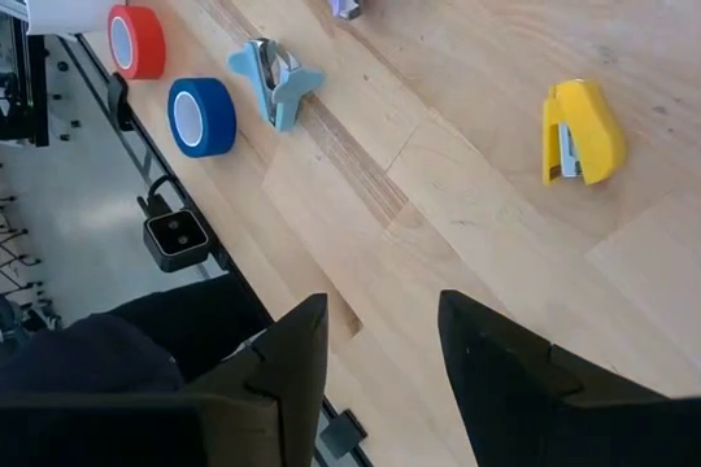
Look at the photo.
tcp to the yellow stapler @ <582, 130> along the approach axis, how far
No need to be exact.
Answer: Ignoring sideways offset, the yellow stapler @ <582, 130> is ahead of the fingertips along the approach axis by 2 inches.
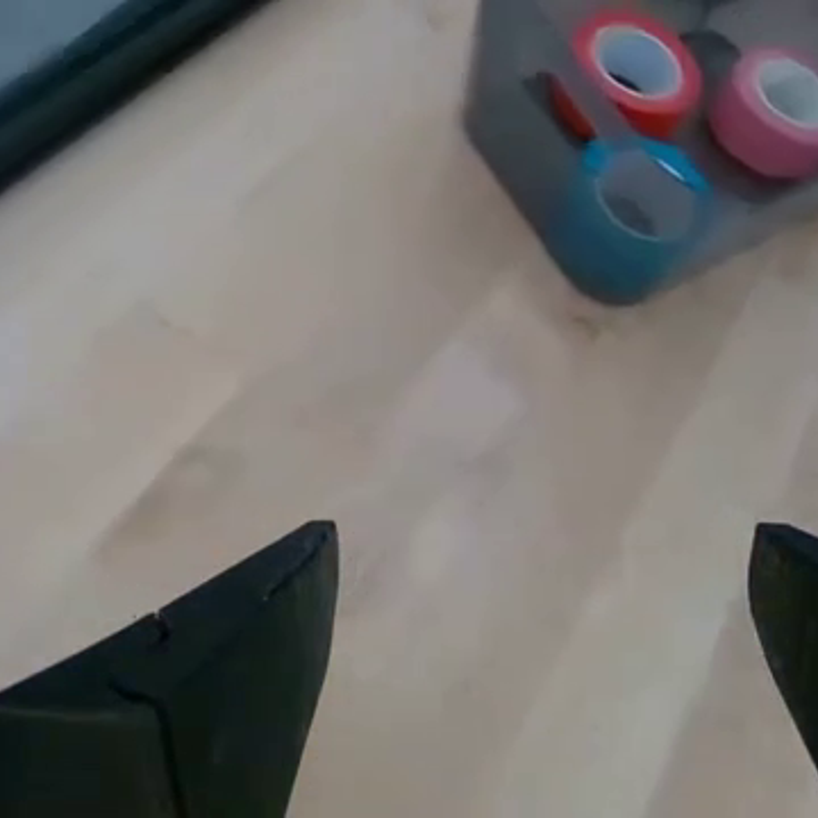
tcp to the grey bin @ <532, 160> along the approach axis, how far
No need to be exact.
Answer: Ignoring sideways offset, the grey bin @ <532, 160> is ahead of the fingertips along the approach axis by 8 inches.
